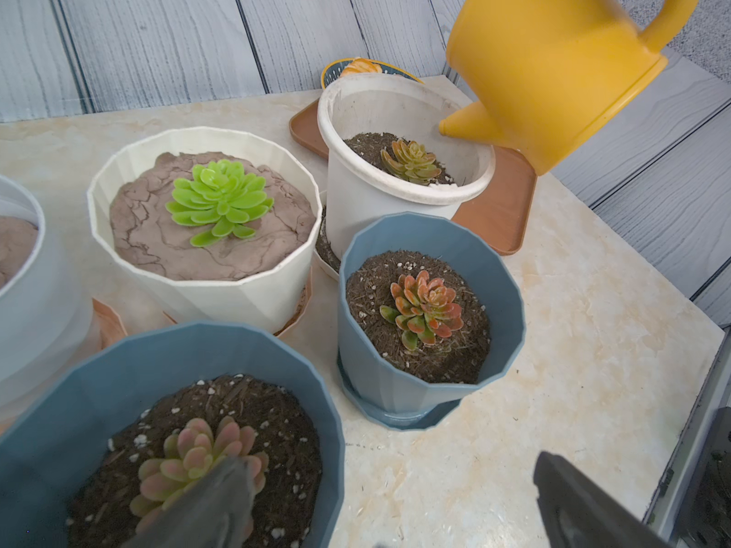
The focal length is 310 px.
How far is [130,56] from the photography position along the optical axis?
1.351 ft

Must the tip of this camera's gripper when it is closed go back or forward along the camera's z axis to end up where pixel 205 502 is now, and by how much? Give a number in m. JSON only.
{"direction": "back", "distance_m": 0.021}

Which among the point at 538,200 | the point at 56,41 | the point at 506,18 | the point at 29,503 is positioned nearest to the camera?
the point at 29,503

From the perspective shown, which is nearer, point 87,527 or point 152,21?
point 87,527

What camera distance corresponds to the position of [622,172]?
538 mm

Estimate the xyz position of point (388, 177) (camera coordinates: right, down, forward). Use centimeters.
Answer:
(1.9, -6.7, 23.5)

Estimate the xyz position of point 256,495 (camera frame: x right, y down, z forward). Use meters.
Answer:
(-0.058, 0.112, 0.163)

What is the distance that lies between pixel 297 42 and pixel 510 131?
0.43m

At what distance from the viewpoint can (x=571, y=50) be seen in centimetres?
18.4

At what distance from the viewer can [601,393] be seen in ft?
1.13

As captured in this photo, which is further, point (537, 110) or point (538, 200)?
point (538, 200)

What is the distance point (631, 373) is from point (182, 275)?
0.50 metres

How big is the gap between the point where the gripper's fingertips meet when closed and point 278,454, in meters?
0.11

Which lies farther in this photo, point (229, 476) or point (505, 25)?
point (505, 25)

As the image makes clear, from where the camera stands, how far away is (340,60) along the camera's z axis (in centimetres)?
54.1

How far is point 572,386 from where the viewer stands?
34.1cm

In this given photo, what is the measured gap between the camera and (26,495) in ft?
0.44

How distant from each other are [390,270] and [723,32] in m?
0.58

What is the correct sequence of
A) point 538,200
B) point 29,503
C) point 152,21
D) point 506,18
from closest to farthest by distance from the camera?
point 29,503, point 506,18, point 152,21, point 538,200

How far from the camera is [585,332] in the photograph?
0.39 m

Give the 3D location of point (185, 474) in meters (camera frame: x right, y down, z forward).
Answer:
(-0.092, 0.097, 0.158)

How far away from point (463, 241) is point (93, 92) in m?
0.48

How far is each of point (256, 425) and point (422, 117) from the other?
1.042 feet

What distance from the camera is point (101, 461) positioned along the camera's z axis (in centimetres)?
16.6

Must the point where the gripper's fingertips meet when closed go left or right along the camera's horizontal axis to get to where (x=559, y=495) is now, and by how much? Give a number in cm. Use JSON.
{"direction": "right", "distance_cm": 4.3}

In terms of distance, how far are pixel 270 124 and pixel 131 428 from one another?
41.3 centimetres

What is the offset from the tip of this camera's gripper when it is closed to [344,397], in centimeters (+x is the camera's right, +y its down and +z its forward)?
(-2.4, 5.2, 18.5)
